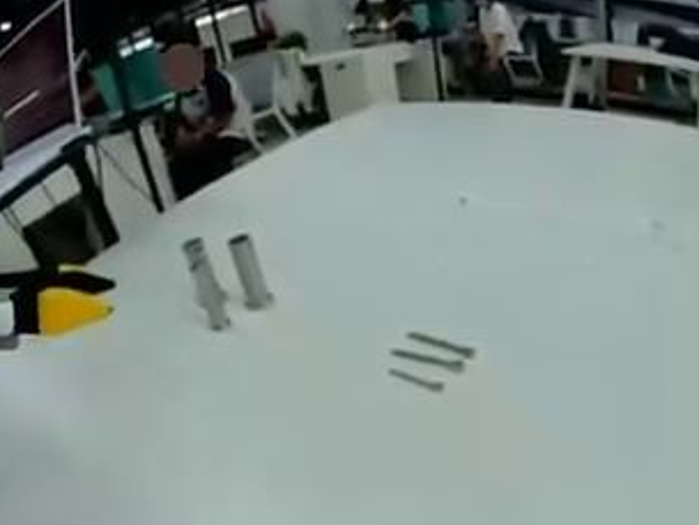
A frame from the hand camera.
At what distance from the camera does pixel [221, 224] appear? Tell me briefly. Pixel [221, 224] is at a depth of 642 mm.
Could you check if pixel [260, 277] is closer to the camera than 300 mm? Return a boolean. false
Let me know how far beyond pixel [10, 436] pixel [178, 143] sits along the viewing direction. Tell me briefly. Pixel [178, 143] is farther from the camera than pixel [10, 436] by 2094 mm.
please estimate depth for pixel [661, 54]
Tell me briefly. Seen from the camera, pixel [661, 54] lies at a depth of 2759 mm.
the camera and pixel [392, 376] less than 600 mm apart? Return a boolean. true
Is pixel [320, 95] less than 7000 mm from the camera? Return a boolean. true
